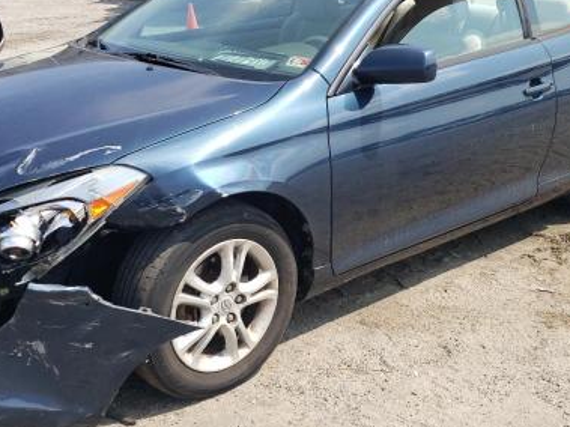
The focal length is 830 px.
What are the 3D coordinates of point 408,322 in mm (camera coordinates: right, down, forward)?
(557, 493, 3811)

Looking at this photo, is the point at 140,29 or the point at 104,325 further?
the point at 140,29

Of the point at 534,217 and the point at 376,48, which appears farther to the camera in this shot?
the point at 534,217

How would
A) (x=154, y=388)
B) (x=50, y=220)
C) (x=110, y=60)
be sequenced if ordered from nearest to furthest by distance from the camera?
(x=50, y=220) < (x=154, y=388) < (x=110, y=60)

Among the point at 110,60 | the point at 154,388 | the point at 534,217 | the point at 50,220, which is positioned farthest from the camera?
the point at 534,217

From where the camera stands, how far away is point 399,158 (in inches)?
139

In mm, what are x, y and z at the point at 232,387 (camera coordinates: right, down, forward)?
(-203, 666, 3208)

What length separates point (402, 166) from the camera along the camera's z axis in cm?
356

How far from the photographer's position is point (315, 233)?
331cm

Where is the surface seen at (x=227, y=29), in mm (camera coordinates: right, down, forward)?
(-268, -862, 3877)

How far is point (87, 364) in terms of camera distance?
273 centimetres

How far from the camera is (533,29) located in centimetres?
429

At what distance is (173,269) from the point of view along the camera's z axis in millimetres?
2855

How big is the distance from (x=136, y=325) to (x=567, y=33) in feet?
9.62

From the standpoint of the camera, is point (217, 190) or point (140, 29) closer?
point (217, 190)

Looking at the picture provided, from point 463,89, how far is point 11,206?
2.12 m

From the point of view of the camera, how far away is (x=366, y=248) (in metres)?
3.55

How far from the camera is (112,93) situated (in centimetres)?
326

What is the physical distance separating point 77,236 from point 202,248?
0.47 m

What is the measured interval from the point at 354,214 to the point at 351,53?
2.17 ft

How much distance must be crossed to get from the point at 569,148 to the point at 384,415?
81.5 inches

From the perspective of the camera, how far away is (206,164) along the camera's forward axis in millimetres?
2928

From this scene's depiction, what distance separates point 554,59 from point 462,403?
6.45ft
